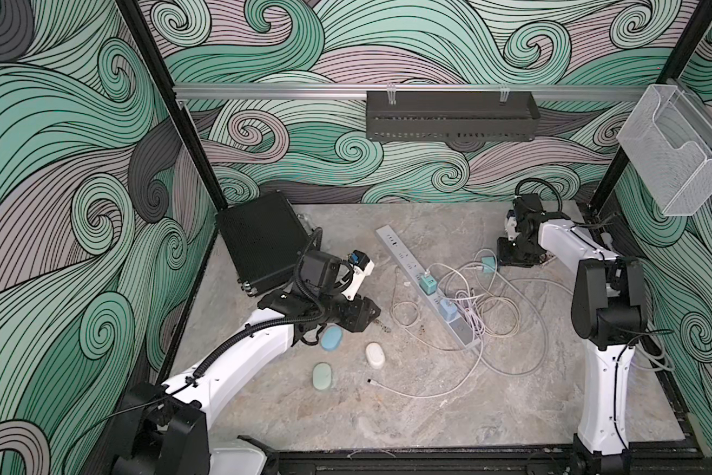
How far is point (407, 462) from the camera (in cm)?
77.8
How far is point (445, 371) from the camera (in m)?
0.90
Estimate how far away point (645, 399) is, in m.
0.86
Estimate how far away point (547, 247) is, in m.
0.77
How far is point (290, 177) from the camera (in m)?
1.21
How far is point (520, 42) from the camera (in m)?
0.90
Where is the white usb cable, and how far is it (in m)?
(442, 348), 0.933 m
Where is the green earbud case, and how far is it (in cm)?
(323, 373), 87.5 cm
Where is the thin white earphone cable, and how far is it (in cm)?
(391, 304), 100.7 cm
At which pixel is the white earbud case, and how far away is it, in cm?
(375, 354), 90.2 cm
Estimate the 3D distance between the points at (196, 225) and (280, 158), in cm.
30.8
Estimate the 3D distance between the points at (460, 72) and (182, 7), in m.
0.63
